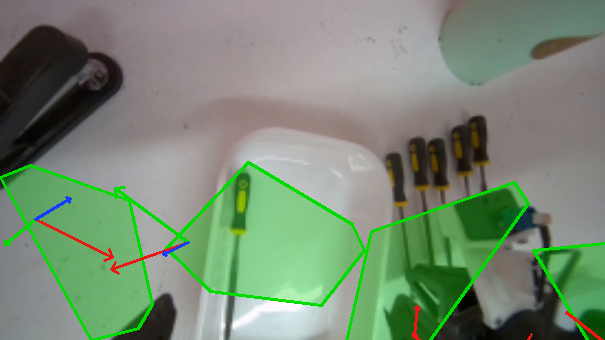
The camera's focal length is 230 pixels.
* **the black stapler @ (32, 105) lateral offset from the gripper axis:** Left: 20.6 cm.
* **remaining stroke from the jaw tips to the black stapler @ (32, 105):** 13.0 cm.
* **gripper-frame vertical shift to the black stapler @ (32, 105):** Up: 5.4 cm.
